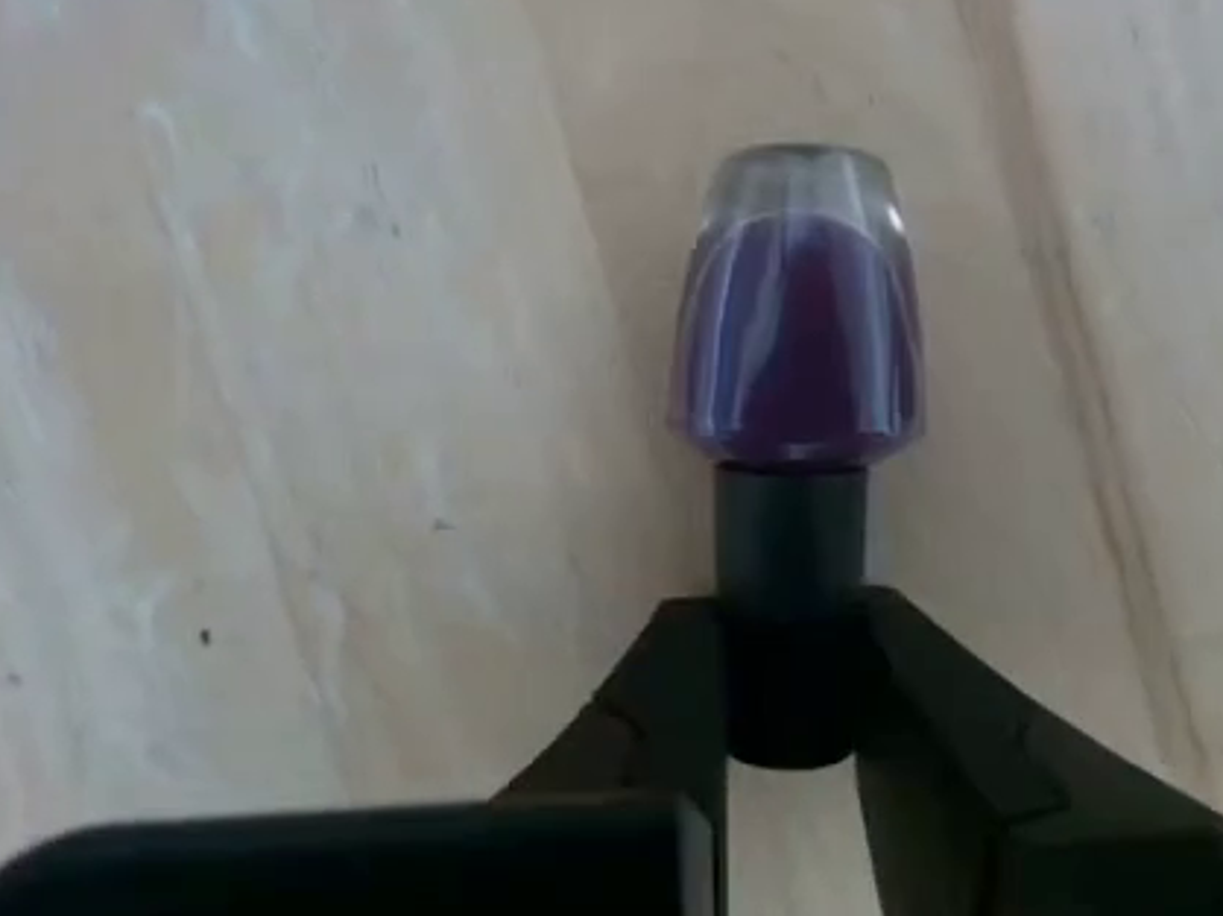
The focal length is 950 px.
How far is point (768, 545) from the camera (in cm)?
9.9
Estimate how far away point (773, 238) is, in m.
0.10
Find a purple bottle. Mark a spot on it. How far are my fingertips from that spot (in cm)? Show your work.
Where the fingertips would meet: at (792, 624), depth ≈ 11.0 cm
Purple bottle: at (797, 378), depth ≈ 9.6 cm
Ahead = object depth − fingertip depth = 9.6 − 11.0 = -1.4 cm
Right of the fingertips ≈ -0.1 cm
Down from the fingertips ≈ -2.7 cm
Straight-line distance = √(ahead² + right² + down²) = √((-1.4)² + (-0.1)² + (-2.7)²) = 3.0 cm
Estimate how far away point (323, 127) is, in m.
0.11
